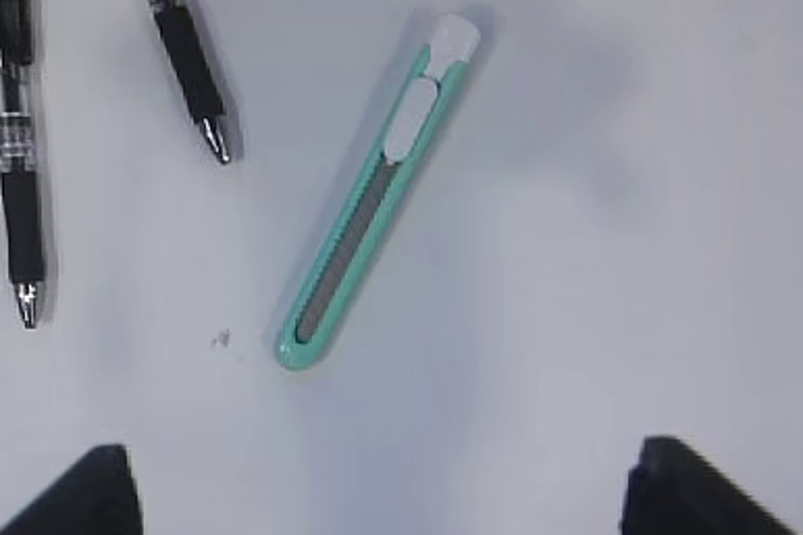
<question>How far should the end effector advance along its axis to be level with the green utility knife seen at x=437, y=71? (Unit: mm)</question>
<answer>221</answer>
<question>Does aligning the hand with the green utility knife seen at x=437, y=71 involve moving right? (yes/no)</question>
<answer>yes</answer>
